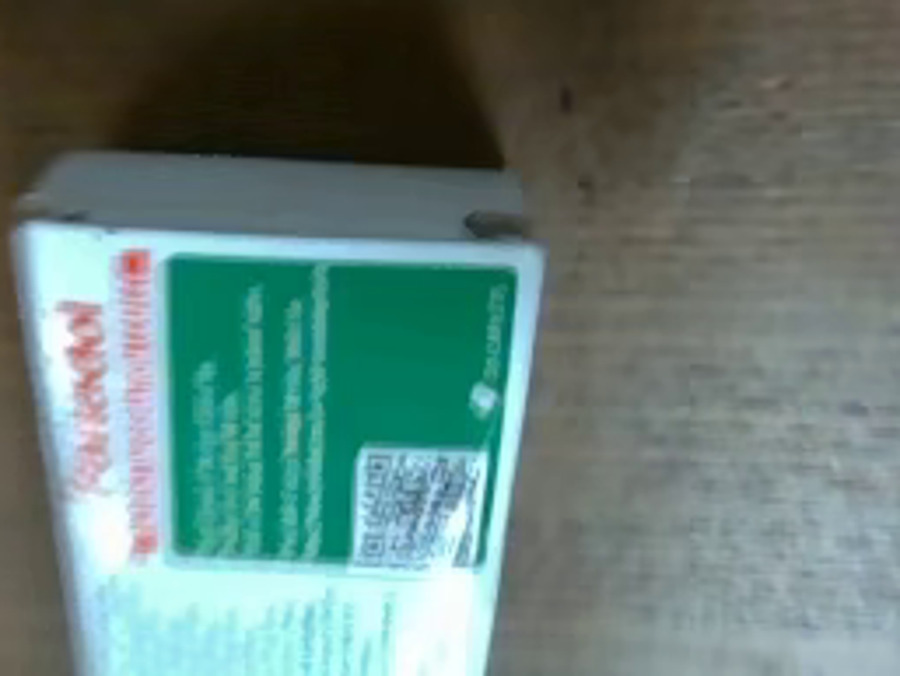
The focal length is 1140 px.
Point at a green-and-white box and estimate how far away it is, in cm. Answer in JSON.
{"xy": [278, 306], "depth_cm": 10.9}
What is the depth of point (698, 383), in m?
0.142
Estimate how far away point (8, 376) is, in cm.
14.8
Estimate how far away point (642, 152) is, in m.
0.130
